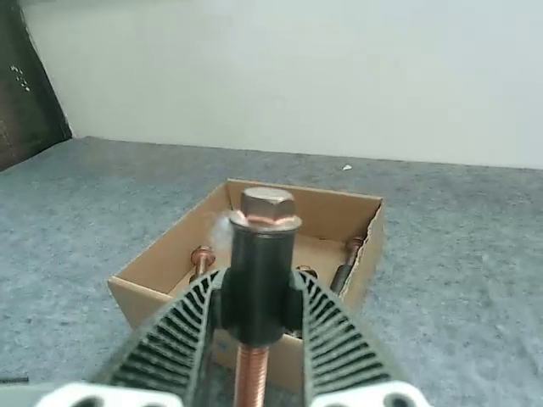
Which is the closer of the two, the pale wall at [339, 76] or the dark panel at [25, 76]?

the pale wall

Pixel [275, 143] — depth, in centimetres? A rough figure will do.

about 53 centimetres

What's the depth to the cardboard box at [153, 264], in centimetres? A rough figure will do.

about 29 centimetres

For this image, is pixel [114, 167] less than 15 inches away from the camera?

nope

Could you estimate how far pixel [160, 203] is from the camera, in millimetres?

about 456 millimetres

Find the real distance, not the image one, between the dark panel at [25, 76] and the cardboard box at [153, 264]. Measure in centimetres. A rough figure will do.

about 53 centimetres

